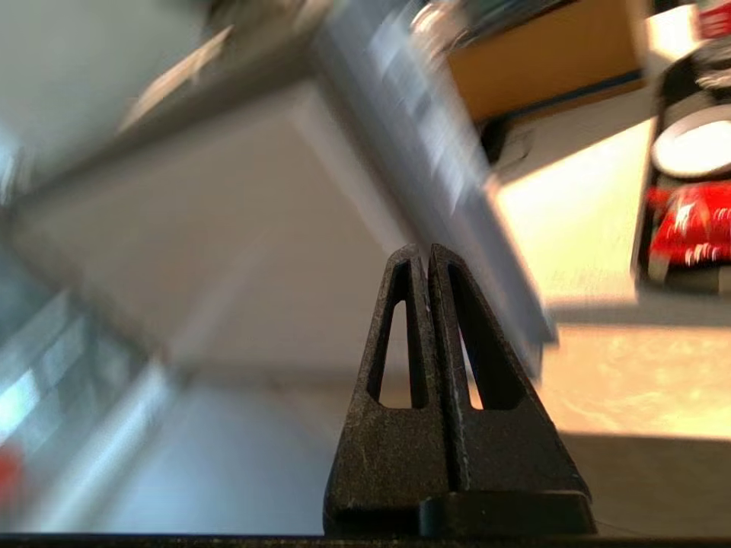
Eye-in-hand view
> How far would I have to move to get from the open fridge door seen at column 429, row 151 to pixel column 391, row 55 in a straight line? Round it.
8 centimeters
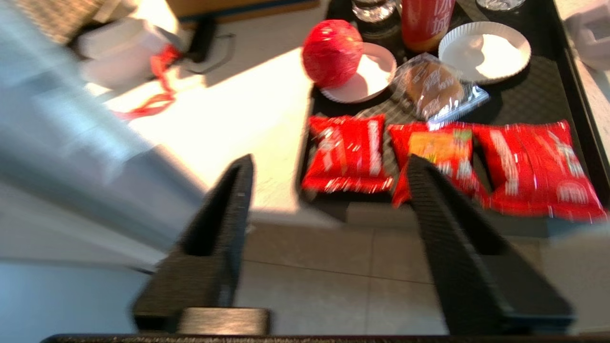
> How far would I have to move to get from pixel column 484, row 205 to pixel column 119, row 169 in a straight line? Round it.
33 centimeters
